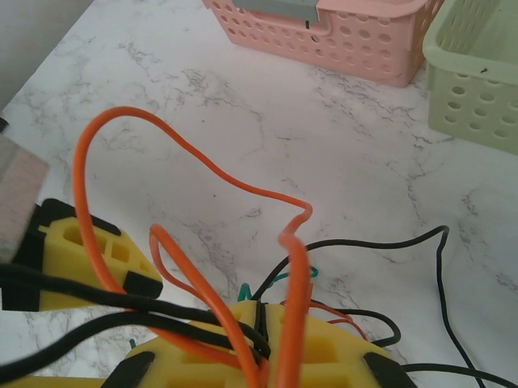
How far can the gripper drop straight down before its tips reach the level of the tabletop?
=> The tips are 13.5 centimeters up.
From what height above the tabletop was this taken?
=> The camera is at 22.8 centimeters.
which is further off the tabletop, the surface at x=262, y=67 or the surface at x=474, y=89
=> It's the surface at x=474, y=89.
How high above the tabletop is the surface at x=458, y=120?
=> It's 2.5 centimeters up.
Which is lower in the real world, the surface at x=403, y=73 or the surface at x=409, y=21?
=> It's the surface at x=403, y=73.
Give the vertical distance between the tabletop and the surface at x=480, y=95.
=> Its height is 5.6 centimeters.
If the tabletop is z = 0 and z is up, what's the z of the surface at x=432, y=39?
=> It's 8.3 centimeters up.
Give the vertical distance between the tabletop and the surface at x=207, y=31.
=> Its height is 0.0 centimeters.
